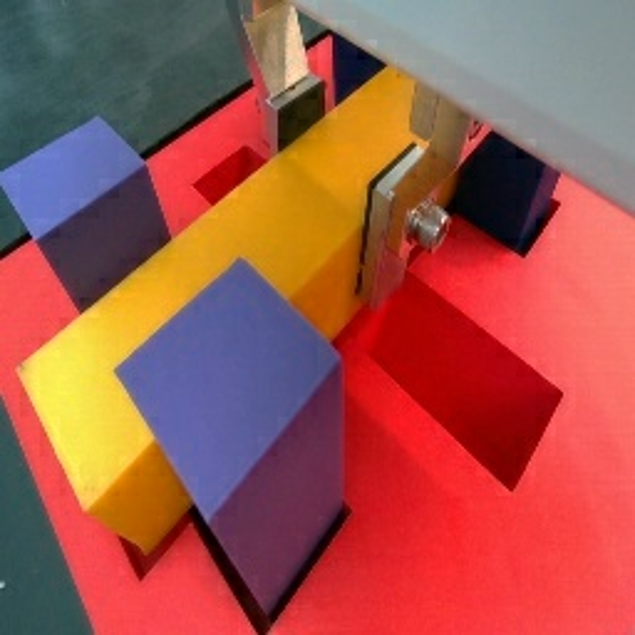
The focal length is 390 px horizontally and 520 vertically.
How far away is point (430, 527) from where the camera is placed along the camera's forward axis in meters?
0.11

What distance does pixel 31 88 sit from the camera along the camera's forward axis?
10.18 inches

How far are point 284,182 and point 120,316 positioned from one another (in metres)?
0.06

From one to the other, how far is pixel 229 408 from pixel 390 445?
2.69 inches

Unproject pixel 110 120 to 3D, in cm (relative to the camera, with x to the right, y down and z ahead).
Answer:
(-14.6, -11.0, 28.1)

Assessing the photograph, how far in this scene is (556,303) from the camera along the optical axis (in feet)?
0.46

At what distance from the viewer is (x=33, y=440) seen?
127mm

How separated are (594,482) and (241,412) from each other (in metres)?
0.10

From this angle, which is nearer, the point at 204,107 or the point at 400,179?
the point at 400,179

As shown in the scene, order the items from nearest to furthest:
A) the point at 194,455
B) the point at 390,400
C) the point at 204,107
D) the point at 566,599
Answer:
the point at 194,455, the point at 566,599, the point at 390,400, the point at 204,107

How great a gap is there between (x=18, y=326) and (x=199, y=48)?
233mm

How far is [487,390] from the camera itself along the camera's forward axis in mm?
148

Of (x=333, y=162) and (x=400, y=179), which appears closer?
(x=400, y=179)

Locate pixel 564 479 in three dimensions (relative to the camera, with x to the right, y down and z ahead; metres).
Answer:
(0.073, 0.034, 0.110)

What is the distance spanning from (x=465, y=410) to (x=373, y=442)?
0.06 meters

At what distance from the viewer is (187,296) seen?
0.10 metres

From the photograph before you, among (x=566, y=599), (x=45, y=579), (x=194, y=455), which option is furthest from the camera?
(x=45, y=579)

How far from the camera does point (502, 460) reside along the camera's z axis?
15.7cm

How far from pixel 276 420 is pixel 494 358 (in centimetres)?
10.4

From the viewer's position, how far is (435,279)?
0.15 meters

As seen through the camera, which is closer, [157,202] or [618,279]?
[157,202]

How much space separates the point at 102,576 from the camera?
4.14 inches

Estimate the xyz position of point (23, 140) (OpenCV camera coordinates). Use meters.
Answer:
(-0.191, -0.090, 0.256)
